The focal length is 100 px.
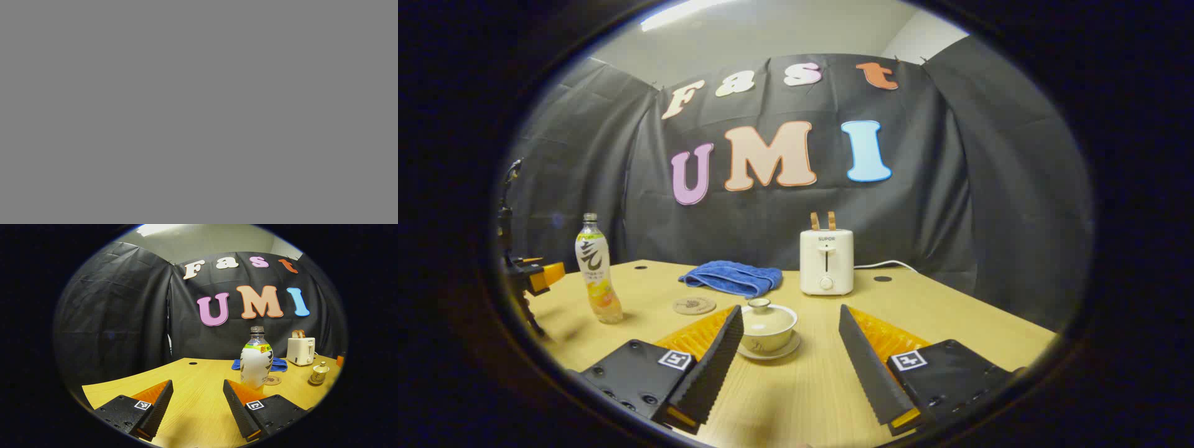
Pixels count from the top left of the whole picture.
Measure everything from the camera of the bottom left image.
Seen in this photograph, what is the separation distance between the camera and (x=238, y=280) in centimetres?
66.2

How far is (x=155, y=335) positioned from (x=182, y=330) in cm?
24.8

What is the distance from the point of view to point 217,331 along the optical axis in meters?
0.760

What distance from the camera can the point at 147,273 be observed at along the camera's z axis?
66.9cm

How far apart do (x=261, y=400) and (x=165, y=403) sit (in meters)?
0.115

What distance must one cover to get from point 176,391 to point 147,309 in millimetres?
750

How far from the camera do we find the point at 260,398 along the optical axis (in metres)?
0.081

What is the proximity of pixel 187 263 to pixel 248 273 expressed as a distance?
2.275 ft

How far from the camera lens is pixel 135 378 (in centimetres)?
37.2

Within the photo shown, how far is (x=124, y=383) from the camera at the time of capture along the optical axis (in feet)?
0.966

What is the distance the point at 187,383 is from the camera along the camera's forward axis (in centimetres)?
36.5

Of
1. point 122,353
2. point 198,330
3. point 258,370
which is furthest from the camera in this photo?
point 198,330

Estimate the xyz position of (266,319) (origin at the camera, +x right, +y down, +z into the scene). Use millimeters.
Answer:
(497, -157, 609)

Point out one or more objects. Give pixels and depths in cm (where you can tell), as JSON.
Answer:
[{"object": "water bottle", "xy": [256, 360]}, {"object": "table", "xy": [193, 379], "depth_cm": 40.6}]

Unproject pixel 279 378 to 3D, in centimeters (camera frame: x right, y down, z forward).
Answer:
(31.8, 18.5, 27.4)

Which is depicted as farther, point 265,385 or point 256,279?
point 256,279

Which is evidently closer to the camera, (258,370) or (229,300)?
(258,370)

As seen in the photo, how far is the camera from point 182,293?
2.763ft
